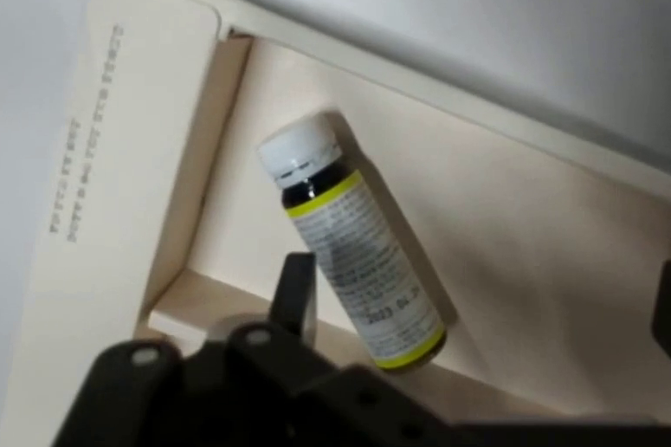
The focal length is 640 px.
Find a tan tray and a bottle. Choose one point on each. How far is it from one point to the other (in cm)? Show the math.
Tan tray: pixel (108, 178), depth ≈ 17.1 cm
Bottle: pixel (368, 264), depth ≈ 17.7 cm
Gap across the image ≈ 7.4 cm
Depth gap = 17.7 - 17.1 = 0.6 cm
Total distance = sqrt(gap across the image^2 + depth gap^2) = sqrt(7.4^2 + 0.6^2) = 7.4 cm
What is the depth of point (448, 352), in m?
0.207
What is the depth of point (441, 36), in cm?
17.9
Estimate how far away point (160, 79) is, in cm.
16.1
